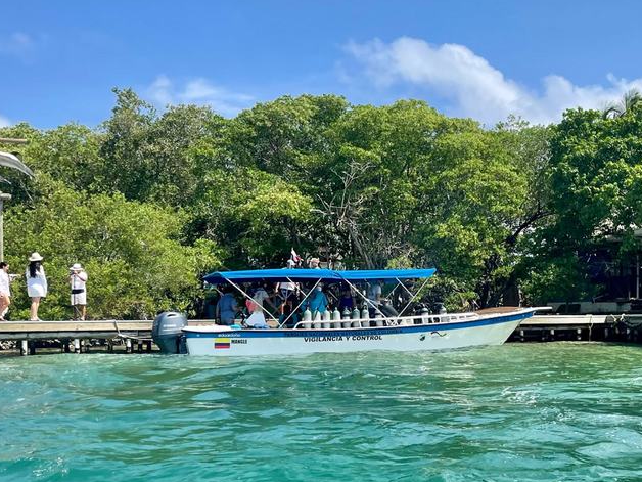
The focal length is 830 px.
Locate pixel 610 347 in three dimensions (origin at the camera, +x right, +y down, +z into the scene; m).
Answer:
(7.67, 2.82, 21.24)

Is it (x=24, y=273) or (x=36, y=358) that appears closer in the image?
(x=36, y=358)

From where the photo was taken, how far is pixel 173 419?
10.4 meters

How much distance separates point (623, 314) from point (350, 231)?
9252 mm

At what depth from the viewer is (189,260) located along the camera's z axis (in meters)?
24.7

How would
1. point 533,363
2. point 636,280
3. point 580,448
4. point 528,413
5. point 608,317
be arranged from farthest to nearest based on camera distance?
point 636,280, point 608,317, point 533,363, point 528,413, point 580,448

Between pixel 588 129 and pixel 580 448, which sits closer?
pixel 580 448

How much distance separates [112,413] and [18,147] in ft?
70.4

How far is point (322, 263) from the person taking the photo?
28449 mm

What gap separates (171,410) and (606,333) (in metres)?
16.6

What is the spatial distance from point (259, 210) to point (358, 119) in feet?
14.8

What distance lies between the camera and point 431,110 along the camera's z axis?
2730 centimetres

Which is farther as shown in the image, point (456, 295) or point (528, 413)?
point (456, 295)

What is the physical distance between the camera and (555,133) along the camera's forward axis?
27935 mm

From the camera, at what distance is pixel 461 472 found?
731 centimetres

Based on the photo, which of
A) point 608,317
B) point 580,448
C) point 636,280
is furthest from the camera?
point 636,280

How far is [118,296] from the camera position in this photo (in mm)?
23357

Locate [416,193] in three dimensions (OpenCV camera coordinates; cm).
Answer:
(311, -153, 2666)

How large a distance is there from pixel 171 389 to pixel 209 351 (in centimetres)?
533

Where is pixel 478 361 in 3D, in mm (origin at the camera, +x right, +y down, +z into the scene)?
(3281, 2509, 16926)

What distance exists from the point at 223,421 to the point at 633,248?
18.1m

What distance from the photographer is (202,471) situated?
765 cm

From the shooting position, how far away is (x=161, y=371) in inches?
620
